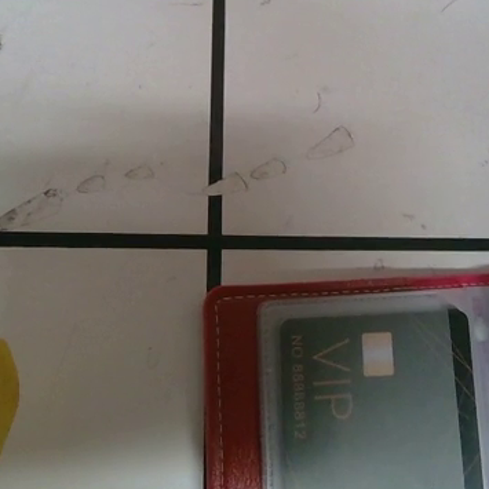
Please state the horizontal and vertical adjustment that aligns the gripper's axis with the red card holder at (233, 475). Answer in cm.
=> To line the gripper up with the red card holder at (233, 475) in its own frame, it should move 1.2 cm to the left and 5.3 cm down.
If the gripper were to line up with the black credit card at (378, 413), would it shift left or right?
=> To grasp the black credit card at (378, 413), the jaws have to slide right.
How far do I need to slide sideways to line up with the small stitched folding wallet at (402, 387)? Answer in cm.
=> Laterally, the small stitched folding wallet at (402, 387) lies away from the gripper tips by 3.2 cm to the right.
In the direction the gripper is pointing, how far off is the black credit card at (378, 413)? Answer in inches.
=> In the pointing direction, the distance still to close between the jaws and the black credit card at (378, 413) is 1.1 in.
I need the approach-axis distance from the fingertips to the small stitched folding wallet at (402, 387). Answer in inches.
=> Measured along the approach axis, the fingertips are short of the small stitched folding wallet at (402, 387) by 1.3 in.
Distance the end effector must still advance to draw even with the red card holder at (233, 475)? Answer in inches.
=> The fingertips would draw even with the red card holder at (233, 475) after a forward move of 0.6 in.
